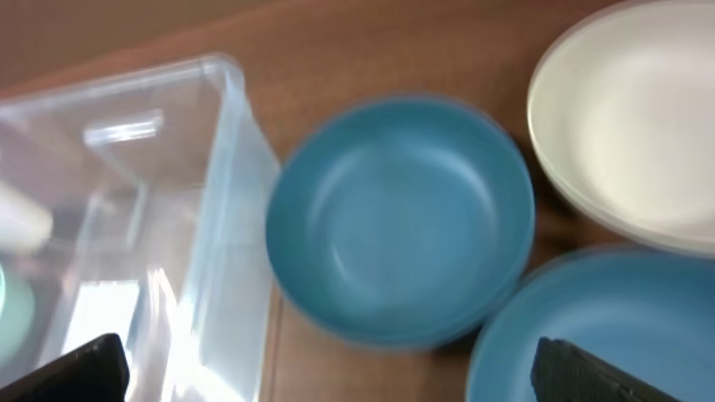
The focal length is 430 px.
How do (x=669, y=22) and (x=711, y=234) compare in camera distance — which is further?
(x=669, y=22)

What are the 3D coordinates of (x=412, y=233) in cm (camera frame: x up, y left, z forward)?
(-2.7, -4.5, 35.5)

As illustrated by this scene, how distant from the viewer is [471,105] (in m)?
0.396

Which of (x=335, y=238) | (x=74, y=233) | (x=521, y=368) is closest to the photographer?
(x=521, y=368)

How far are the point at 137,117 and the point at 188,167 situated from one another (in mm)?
72

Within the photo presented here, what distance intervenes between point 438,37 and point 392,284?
26.3cm

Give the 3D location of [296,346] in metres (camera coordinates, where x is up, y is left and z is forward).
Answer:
(-0.116, 0.049, 0.339)

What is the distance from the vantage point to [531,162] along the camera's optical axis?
14.02 inches

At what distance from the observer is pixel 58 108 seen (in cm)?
35.1

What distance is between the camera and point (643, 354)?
0.278 meters

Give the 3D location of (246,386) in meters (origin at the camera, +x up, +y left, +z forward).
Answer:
(-0.143, 0.085, 0.323)

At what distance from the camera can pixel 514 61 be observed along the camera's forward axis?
40.6 cm

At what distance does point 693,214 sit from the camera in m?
0.307

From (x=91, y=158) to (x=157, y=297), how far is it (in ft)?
0.508

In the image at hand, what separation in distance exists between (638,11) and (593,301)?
0.237 meters

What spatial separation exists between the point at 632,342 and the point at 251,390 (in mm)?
271

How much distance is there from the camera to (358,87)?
443 mm

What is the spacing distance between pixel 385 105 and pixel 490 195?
11.5 centimetres

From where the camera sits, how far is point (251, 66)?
0.503 m

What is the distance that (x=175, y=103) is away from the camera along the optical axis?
33.9 cm

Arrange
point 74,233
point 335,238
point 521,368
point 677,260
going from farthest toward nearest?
point 74,233
point 335,238
point 521,368
point 677,260

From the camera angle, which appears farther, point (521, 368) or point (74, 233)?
point (74, 233)
